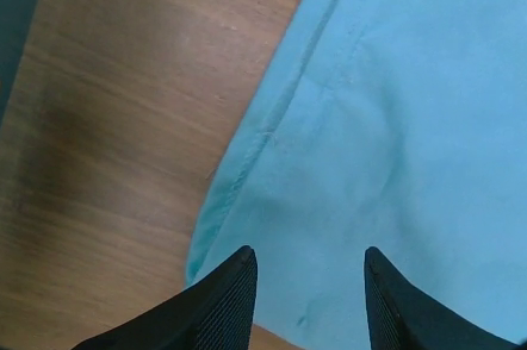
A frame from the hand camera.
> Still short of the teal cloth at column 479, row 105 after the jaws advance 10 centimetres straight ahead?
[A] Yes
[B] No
[B]
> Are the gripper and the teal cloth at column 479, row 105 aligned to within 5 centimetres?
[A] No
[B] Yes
[A]
